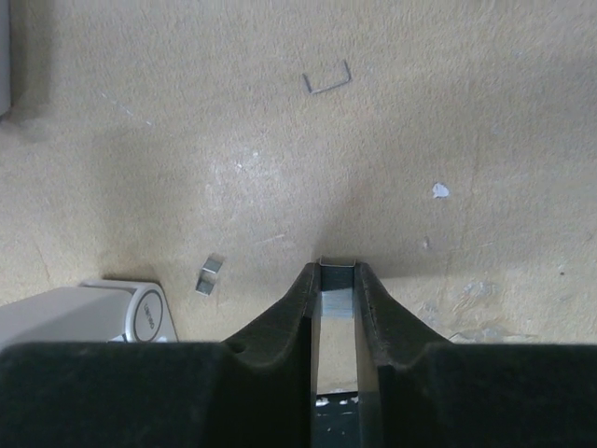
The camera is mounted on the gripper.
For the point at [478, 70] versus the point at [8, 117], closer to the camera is the point at [478, 70].
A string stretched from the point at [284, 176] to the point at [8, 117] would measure 9.1 cm.
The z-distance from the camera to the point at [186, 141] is 13.6 cm.
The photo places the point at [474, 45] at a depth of 10.5 cm.
